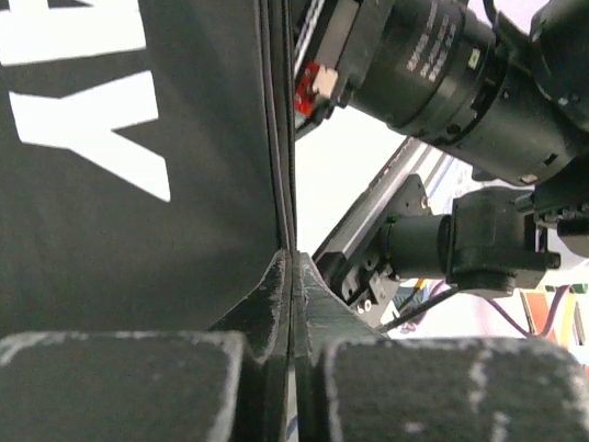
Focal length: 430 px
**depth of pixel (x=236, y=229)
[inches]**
7.9

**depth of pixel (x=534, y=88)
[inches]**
6.6

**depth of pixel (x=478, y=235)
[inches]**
13.5

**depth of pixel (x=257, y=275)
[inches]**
7.9

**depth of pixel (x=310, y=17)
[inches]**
5.8

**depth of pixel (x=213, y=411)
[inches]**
1.3

